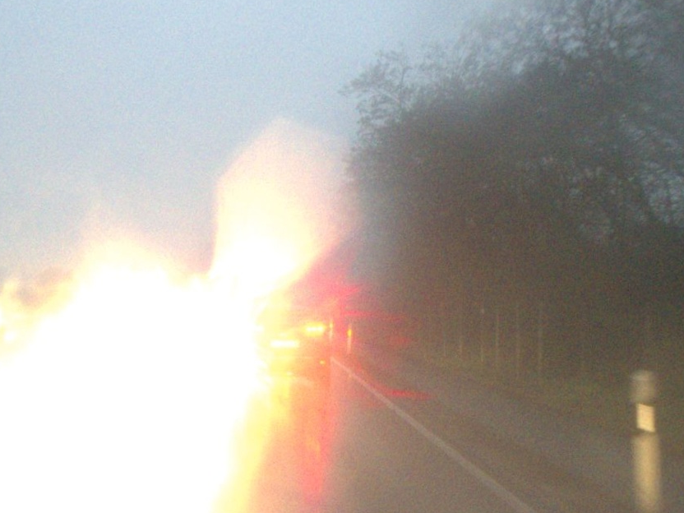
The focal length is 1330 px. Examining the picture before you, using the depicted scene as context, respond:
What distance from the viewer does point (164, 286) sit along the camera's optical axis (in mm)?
38240

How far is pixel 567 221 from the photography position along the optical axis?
35824mm

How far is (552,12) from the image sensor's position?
29703 mm

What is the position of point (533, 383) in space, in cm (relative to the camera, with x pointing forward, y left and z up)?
(3104, -445, -283)

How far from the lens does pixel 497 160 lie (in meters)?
30.6

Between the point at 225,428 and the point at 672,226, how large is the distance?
11101mm

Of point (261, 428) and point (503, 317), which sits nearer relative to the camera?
point (261, 428)

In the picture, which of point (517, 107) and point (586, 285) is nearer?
point (517, 107)

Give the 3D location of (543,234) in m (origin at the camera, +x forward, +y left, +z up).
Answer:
(34.39, -5.18, 0.53)

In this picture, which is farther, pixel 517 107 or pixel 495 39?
pixel 495 39

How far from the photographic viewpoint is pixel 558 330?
37.8 metres

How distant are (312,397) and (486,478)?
11.8 metres

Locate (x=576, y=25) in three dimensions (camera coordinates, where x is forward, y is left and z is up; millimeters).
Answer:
(30737, -5361, 5011)

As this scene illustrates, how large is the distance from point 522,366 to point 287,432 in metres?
15.4

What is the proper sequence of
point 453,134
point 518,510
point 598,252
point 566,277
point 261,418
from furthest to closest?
point 566,277, point 598,252, point 453,134, point 261,418, point 518,510

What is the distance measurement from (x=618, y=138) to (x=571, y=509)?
41.8ft

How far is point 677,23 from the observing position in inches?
871

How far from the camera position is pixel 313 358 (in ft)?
78.1

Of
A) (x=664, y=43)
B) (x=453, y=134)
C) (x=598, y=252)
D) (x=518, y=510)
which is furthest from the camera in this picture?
(x=598, y=252)

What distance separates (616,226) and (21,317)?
14.4 m

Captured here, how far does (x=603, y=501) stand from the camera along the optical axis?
38.9ft

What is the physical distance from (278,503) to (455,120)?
38.0 ft

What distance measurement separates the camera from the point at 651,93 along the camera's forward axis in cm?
2448
